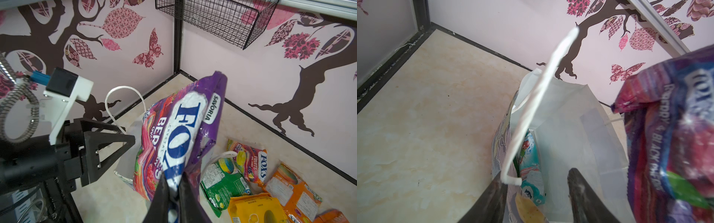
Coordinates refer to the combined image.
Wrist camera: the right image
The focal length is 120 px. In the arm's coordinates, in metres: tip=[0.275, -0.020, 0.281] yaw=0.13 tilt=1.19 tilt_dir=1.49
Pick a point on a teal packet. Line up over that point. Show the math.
Teal packet: pixel (531, 169)
Spot straight below the gripper: (481, 201)
Gap right in the image ≈ 0.087 m
Gap up in the image ≈ 0.055 m
Image right, in the arm's axes = (cos(yaw), sin(yaw)) = (cos(0.13), sin(0.13)) = (0.992, 0.130)
Image up, in the arm's axes = (-sin(yaw), cos(yaw)) = (-0.130, 0.992)
Move = gap right * image right + gap up * image up = 0.087 * (0.992, 0.130) + 0.055 * (-0.130, 0.992) = (0.079, 0.066) m
New position = tip + move = (0.275, -0.020) + (0.079, 0.066) = (0.354, 0.046) m
Length of the move = sqrt(0.079^2 + 0.066^2) = 0.103 m
Lined up to begin with (within 0.02 m)? 0.103 >= 0.02, so no
